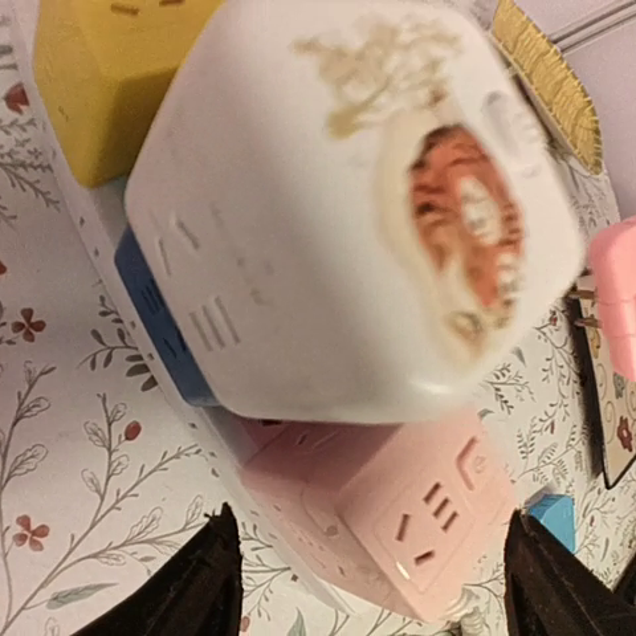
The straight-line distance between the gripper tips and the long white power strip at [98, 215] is 12.7 centimetres.
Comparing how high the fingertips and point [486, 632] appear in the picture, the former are higher.
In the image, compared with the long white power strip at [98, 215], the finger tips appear lower.
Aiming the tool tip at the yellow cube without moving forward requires 6.1 centimetres left and 10.6 centimetres up.
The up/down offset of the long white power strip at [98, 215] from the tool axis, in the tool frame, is 6.1 centimetres up.
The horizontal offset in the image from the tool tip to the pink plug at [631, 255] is 10.0 centimetres right.
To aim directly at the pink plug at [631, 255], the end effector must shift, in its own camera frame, up.
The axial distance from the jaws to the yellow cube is 3.6 centimetres.
